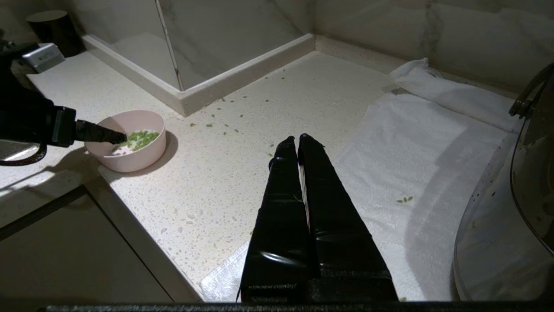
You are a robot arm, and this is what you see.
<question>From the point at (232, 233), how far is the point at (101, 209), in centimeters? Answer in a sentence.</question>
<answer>The point at (232, 233) and the point at (101, 209) sit about 33.6 cm from each other.</answer>
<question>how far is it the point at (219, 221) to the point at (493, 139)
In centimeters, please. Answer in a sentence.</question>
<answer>The Euclidean distance from the point at (219, 221) to the point at (493, 139) measures 44.6 cm.</answer>
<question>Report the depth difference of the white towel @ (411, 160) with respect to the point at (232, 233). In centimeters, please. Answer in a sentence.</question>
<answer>The camera's distance to the white towel @ (411, 160) is greater than its distance to the point at (232, 233) by 7.6 cm.</answer>
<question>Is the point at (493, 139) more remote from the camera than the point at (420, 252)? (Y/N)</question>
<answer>Y</answer>
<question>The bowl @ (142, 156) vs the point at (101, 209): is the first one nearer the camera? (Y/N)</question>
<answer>Y</answer>
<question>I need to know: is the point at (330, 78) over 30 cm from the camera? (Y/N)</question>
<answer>Y</answer>
